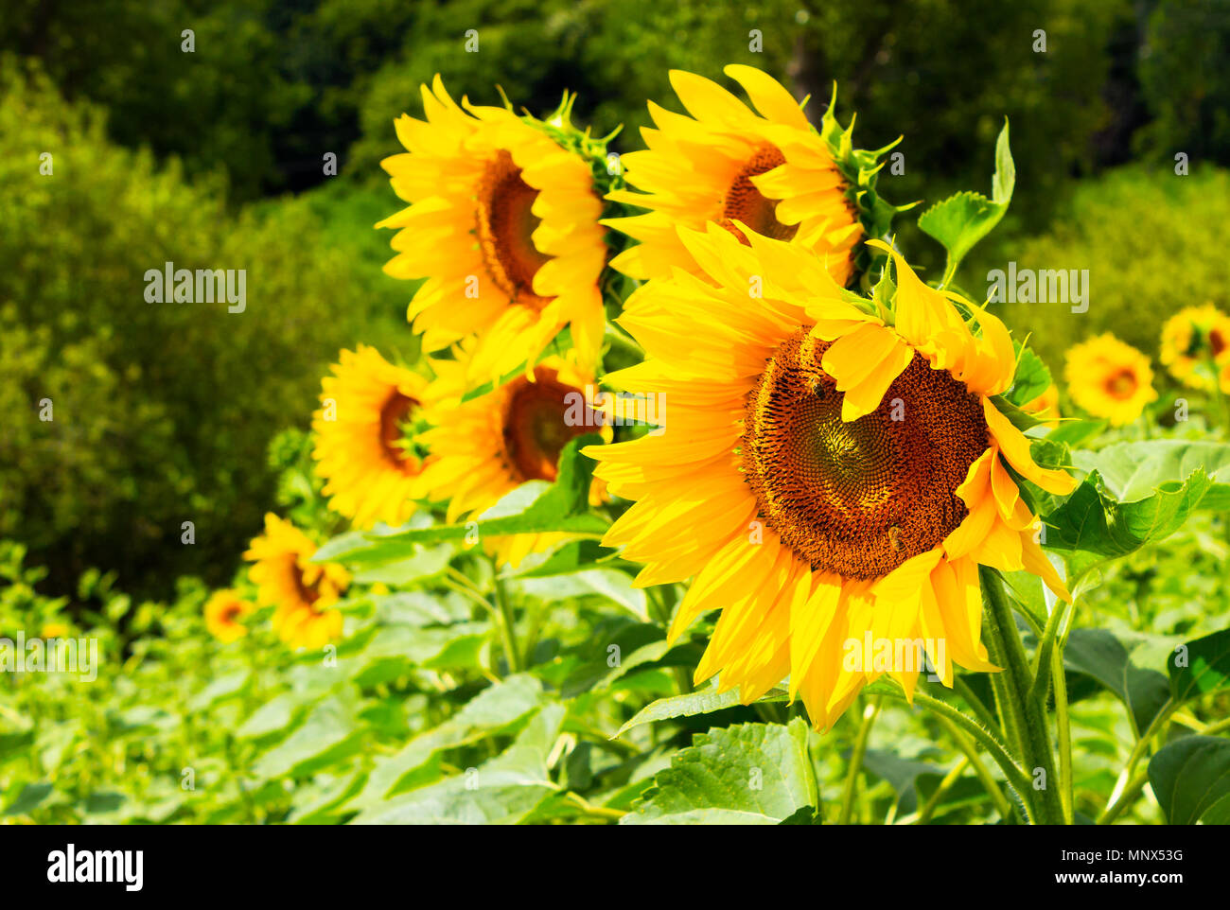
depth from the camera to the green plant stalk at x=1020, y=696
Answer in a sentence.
The image puts the green plant stalk at x=1020, y=696 at a depth of 38.5 inches.
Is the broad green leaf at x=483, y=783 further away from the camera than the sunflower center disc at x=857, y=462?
yes
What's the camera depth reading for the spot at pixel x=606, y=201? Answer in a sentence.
Along the camera's viewing axis, the spot at pixel x=606, y=201 is 44.4 inches out.
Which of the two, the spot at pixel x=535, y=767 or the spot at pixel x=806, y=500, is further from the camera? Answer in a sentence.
Depth comparison of the spot at pixel x=535, y=767 and the spot at pixel x=806, y=500: the farther is the spot at pixel x=535, y=767.
